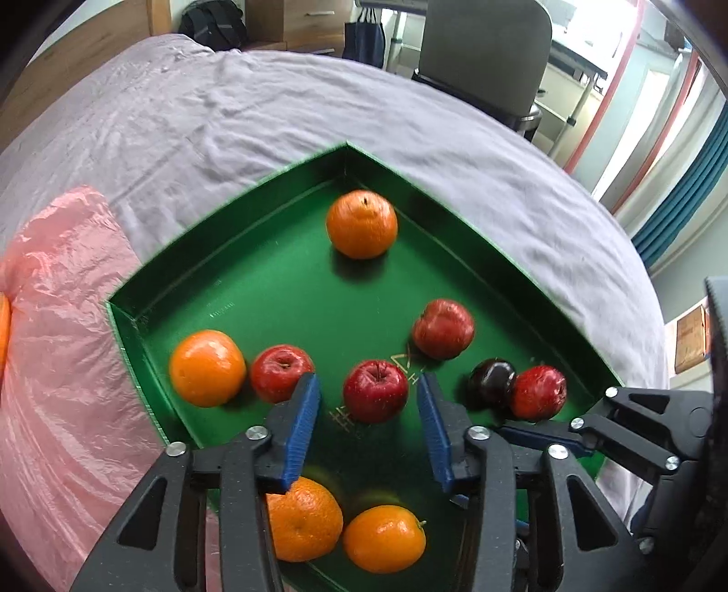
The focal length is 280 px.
the duller red apple seen at (x=444, y=329) range from camera ... 14.0 cm
farther one between the dark apple seen at (x=491, y=380) and the wrinkled grey sheet seen at (x=227, y=119) ... the wrinkled grey sheet
camera-to-bright red apple seen at (x=539, y=392) distance ... 12.5 cm
camera-to-orange seen at (x=361, y=224) distance ... 15.9 cm
